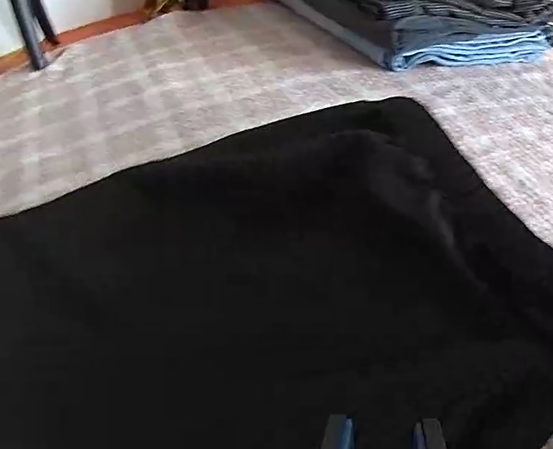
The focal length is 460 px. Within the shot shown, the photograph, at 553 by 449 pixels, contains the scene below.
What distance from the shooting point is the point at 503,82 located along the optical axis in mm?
374

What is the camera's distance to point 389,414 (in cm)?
15.0

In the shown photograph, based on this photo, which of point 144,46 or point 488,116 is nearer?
point 488,116

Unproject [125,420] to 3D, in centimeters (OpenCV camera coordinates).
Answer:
(-5.9, 6.8, 15.3)

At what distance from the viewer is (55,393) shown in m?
0.160

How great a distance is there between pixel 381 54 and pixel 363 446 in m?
0.311

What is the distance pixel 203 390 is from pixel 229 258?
60 millimetres

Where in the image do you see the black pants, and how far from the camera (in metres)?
[142,330], 0.178 metres

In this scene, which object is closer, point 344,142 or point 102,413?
point 102,413

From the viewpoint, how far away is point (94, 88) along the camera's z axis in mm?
356

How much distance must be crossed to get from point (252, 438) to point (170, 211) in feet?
0.373

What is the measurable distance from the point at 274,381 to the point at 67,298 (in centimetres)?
10.0

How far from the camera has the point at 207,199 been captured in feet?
0.728

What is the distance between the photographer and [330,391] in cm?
15.8

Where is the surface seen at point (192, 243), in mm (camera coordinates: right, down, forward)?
(-38, 8, 207)

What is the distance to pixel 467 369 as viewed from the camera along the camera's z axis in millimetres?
157

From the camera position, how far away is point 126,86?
352mm

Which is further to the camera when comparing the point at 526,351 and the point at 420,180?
the point at 420,180
